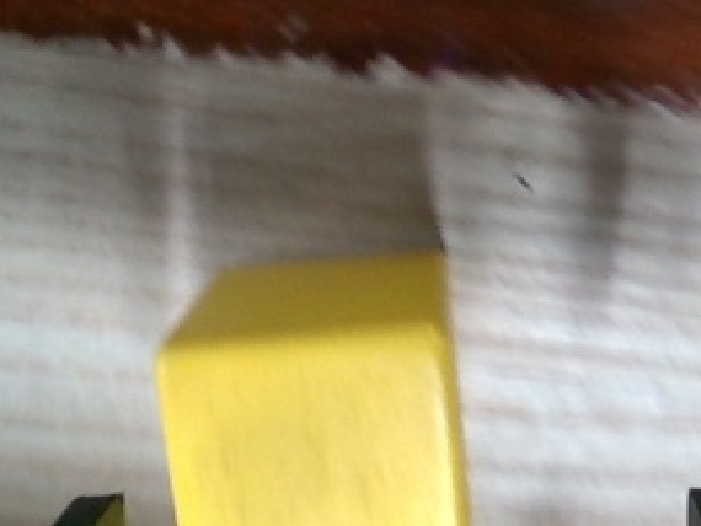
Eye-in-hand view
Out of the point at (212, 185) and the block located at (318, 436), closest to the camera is the block located at (318, 436).
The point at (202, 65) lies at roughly 0.198 m from the camera.
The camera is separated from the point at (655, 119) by 0.190 m.
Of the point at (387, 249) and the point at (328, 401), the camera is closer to the point at (328, 401).
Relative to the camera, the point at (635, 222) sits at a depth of 0.196 m.
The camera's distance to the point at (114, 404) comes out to 0.219 m.
